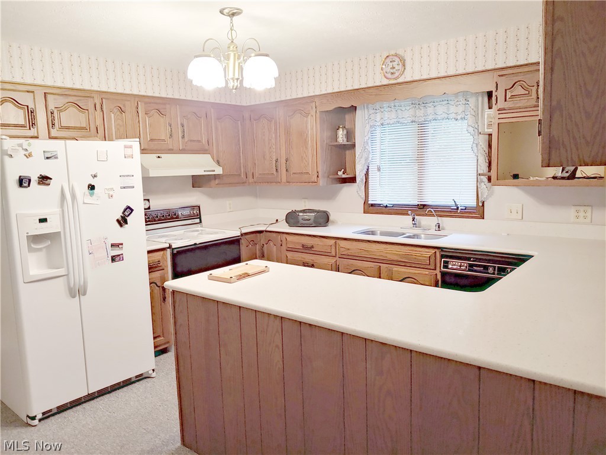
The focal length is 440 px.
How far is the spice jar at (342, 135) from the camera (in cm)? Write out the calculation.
Opposite edges: (341, 125), (341, 143)
True span ≈ 17.5 cm
Span in pixels = 143 - 125 = 18 px
Distance = focal length · true span / span in pixels = 440 · 17.5 / 18 = 427.8 cm
